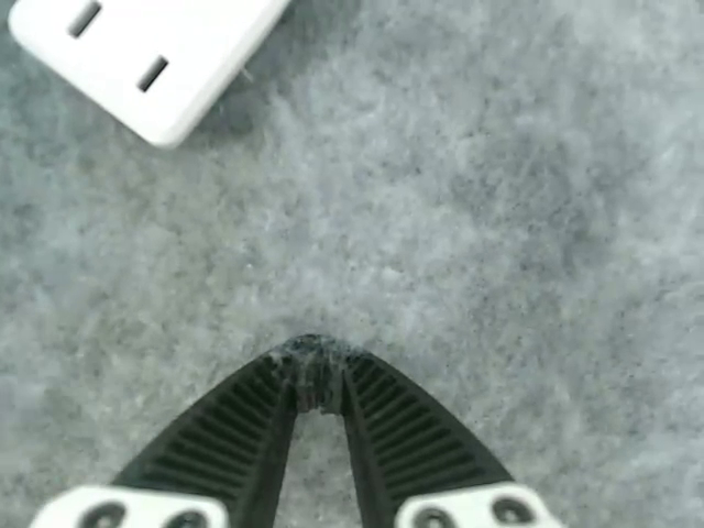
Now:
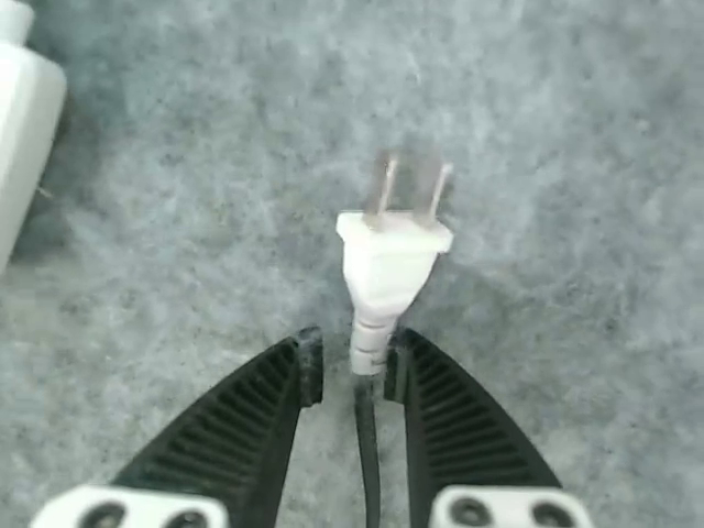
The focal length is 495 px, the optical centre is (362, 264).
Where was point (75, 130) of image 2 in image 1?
[297, 22]
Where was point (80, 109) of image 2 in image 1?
[310, 3]
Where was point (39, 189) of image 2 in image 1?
[243, 70]
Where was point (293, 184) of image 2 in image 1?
[482, 129]
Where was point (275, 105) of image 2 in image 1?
[490, 49]
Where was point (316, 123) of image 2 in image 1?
[520, 77]
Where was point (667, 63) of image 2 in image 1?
out of view
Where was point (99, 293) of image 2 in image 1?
[266, 190]
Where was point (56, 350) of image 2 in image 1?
[198, 244]
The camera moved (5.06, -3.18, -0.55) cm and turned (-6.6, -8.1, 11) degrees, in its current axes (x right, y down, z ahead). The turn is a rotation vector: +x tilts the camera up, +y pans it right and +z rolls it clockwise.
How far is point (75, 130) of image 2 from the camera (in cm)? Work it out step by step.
Same point in image 1: (297, 22)
Lens distortion: small
Corrected for the turn = (297, 22) rotated by (6.6, 8.1, -11) degrees = (312, -37)
Disparity in x = 312 − 75 = 237 px
Pixels from centre = 312 − 362 = -50 px
Depth = (focal length × move right − pixels from centre × move ahead) / disparity = (495 × 5.06 − (-50) × (-0.55)) / 237 = (2504.7 − 27.5) / 237 = 2477.2 / 237 = 10.5 cm
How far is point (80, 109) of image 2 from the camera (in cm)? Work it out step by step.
Same point in image 1: (310, 3)
Lens distortion: small
Corrected for the turn = (310, 3) rotated by (6.6, 8.1, -11) degrees = (321, -62)
Disparity in x = 321 − 80 = 241 px
Pixels from centre = 321 − 362 = -41 px
Depth = (focal length × move right − pixels from centre × move ahead) / disparity = (495 × 5.06 − (-41) × (-0.55)) / 241 = (2504.7 − 22.55) / 241 = 2482.15 / 241 = 10.3 cm
